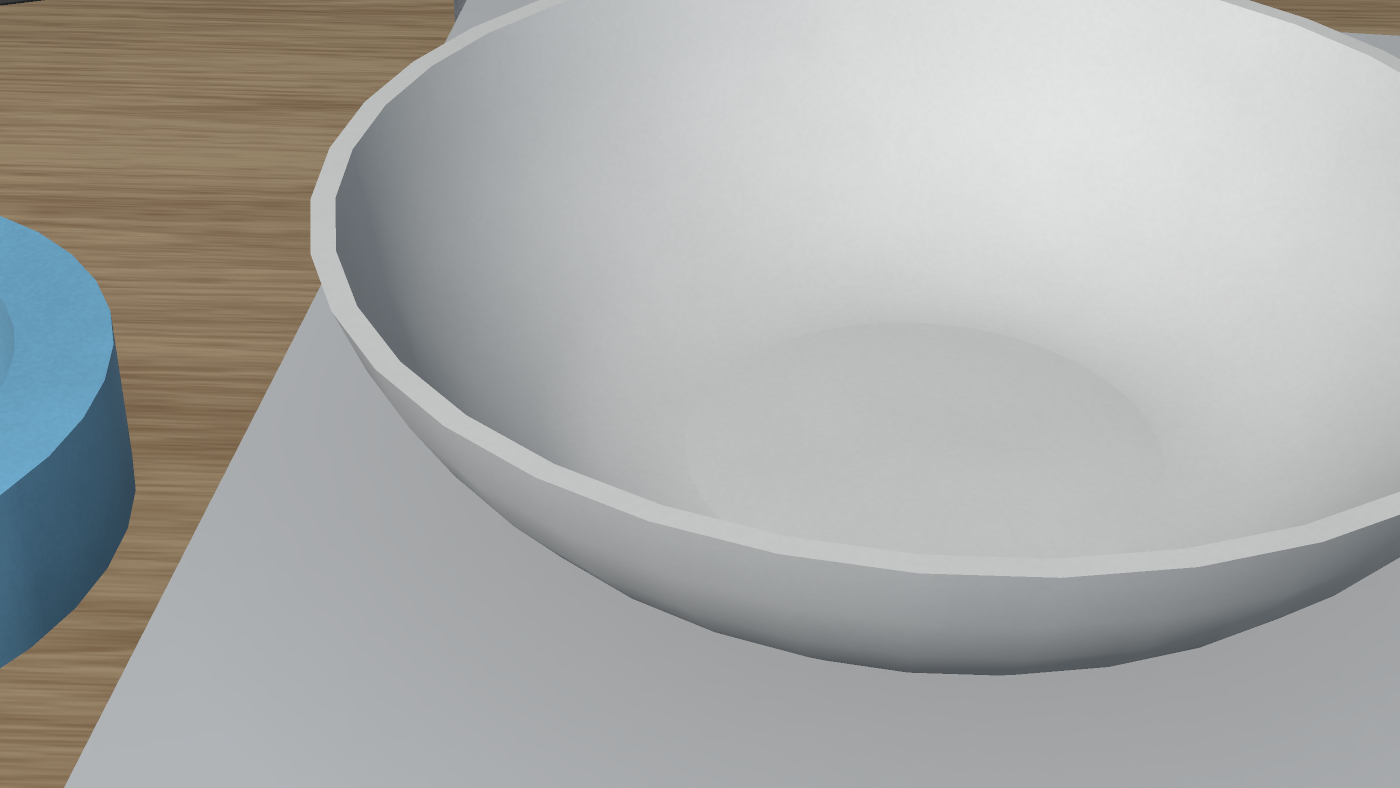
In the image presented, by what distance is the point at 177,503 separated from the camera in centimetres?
31.4

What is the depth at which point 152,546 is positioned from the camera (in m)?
0.306

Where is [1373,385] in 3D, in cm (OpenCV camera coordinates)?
(8.8, -0.1, 29.5)

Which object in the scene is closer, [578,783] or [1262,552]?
[1262,552]

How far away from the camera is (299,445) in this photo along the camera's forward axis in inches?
12.15

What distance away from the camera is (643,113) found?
1.103ft

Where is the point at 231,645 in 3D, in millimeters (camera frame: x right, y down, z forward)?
(-56, 30, 273)

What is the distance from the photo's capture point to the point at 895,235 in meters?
0.341

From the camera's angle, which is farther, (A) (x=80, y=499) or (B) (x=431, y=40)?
(B) (x=431, y=40)

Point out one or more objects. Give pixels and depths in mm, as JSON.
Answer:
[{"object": "bowl", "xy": [898, 312], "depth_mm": 332}]

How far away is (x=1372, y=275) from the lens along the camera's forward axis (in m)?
0.307

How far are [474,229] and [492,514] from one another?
0.041m

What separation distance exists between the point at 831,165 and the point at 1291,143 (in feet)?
0.221

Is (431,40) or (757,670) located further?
(431,40)

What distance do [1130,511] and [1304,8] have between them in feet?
0.672

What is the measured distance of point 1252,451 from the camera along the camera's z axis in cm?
30.0

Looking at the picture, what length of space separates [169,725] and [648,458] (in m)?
0.073

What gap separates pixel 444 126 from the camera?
31.1 centimetres
